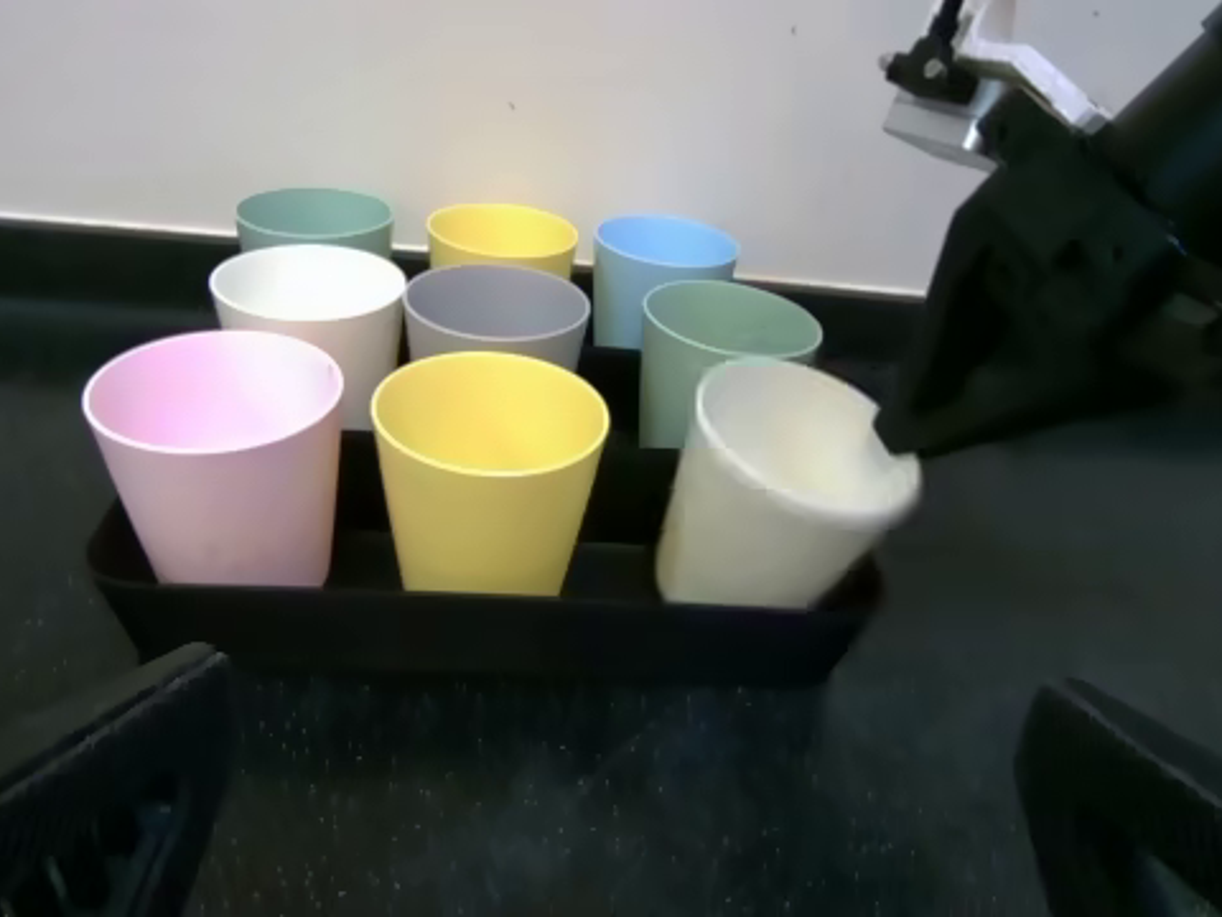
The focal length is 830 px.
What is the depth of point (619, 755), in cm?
26.3
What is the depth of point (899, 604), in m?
0.34
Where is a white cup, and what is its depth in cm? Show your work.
Location: (843, 495)
Opposite edges: (767, 603), (824, 376)
Size in the image = √((824 − 767)² + (603 − 376)²) = 234 px
Actual size ≈ 8.0 cm
Depth = focal length × actual size ÷ size in the image = 830 × 8.0 ÷ 234 = 28.4 cm
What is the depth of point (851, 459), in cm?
27.0
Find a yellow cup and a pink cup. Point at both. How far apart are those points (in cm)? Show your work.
Yellow cup: pixel (492, 419), depth ≈ 29.1 cm
Pink cup: pixel (210, 408), depth ≈ 28.1 cm
Offset across the image ≈ 9.5 cm
Depth offset = 29.1 − 28.1 = 1.0 cm
Total distance = √(offset across the image² + depth offset²) = √(9.5² + 1.0²) = 9.6 cm
